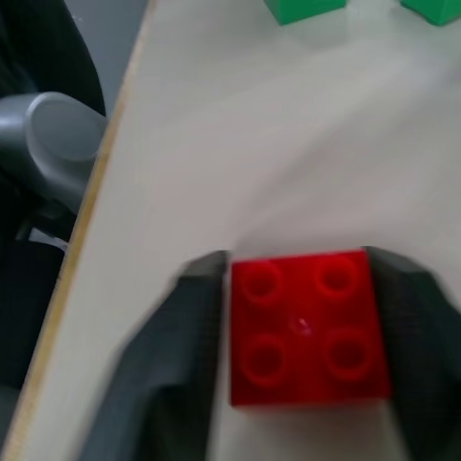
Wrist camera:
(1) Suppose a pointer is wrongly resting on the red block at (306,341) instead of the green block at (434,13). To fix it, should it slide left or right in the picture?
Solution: right
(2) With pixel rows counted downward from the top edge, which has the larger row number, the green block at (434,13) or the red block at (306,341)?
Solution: the red block
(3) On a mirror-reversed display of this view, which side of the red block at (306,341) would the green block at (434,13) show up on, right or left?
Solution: left
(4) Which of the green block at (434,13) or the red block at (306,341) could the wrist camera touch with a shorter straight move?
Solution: the red block
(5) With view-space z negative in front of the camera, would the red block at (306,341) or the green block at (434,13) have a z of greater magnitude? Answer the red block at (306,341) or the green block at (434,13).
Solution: the green block
